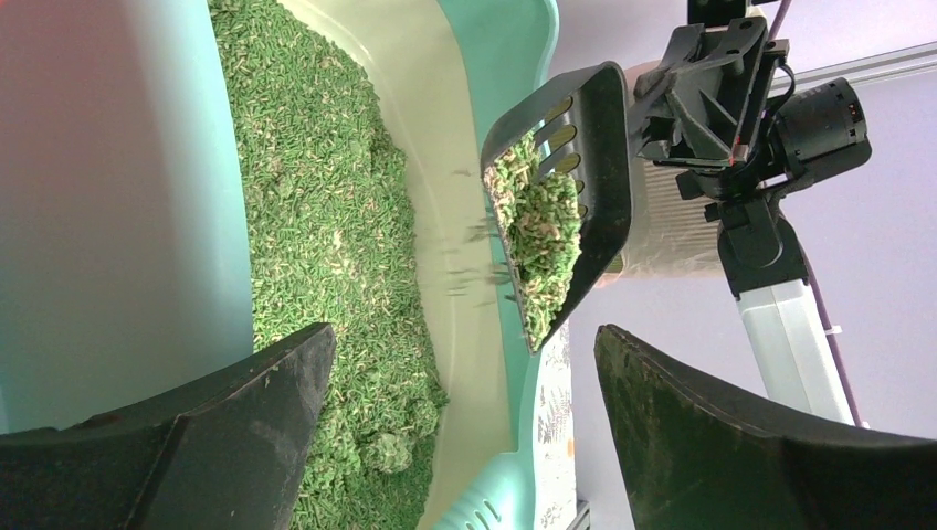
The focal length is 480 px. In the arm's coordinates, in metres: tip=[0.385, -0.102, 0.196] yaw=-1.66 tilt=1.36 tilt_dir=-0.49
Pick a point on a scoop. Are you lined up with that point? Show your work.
Scoop: at (606, 156)
Spot straight below the gripper: (150, 349)
Offset right in the image ≈ 0.098 m
Offset up in the image ≈ 0.098 m
Image right, in the arm's axes = (cos(yaw), sin(yaw)) = (cos(-1.66), sin(-1.66)) = (-0.089, -0.996)
Image up, in the arm's axes = (-sin(yaw), cos(yaw)) = (0.996, -0.089)
Move = offset right · image right + offset up · image up = 0.098 · (-0.089, -0.996) + 0.098 · (0.996, -0.089) = (0.089, -0.106) m
Goal = tip + move = (0.385, -0.102) + (0.089, -0.106) = (0.474, -0.208) m
Distance to move = √(0.089² + (-0.106)²) = 0.138 m
Lined up (within 0.02 m)? 0.138 ≥ 0.02, so no
